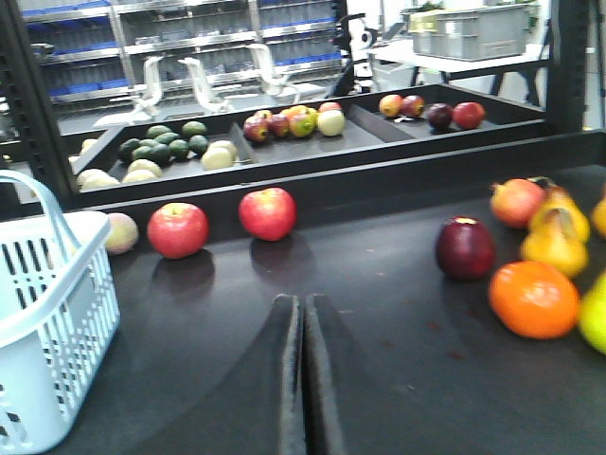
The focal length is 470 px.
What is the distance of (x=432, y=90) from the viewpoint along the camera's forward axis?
67.60 inches

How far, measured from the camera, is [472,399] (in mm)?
450

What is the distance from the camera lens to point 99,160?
1.336 metres

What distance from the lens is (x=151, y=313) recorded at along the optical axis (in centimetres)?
65.7

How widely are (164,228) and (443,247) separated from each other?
438mm

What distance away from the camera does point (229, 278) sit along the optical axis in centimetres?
72.3

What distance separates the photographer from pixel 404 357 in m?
0.512

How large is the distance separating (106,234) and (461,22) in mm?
2162

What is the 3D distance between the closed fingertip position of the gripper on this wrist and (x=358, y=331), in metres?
0.462

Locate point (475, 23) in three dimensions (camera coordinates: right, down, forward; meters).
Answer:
(0.797, -0.868, 2.134)

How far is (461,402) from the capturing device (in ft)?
1.468

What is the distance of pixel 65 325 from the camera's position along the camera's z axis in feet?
1.530

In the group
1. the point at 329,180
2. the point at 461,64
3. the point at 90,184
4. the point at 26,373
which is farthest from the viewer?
the point at 461,64

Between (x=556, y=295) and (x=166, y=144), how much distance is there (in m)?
1.253

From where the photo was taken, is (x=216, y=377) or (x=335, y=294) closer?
(x=216, y=377)

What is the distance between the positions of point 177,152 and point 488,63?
153.6 cm

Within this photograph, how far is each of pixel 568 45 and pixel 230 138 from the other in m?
1.032

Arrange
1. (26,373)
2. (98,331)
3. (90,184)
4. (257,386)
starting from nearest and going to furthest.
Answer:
(257,386), (26,373), (98,331), (90,184)

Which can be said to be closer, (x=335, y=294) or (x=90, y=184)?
(x=335, y=294)

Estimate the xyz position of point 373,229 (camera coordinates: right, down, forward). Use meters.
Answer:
(0.129, 0.027, 0.822)

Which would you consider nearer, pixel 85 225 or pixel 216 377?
pixel 216 377

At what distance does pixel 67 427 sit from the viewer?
1.504 feet

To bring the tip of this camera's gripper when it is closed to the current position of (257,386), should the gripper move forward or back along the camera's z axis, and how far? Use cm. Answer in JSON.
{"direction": "back", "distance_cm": 4.4}

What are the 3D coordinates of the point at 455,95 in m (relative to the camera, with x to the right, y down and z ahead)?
(0.530, -0.406, 1.597)

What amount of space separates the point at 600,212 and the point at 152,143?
3.860ft

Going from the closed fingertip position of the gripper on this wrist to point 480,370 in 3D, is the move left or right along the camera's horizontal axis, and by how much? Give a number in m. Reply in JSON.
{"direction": "right", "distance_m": 0.185}

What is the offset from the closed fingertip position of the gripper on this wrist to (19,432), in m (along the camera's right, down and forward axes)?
(-0.256, 0.169, 0.312)
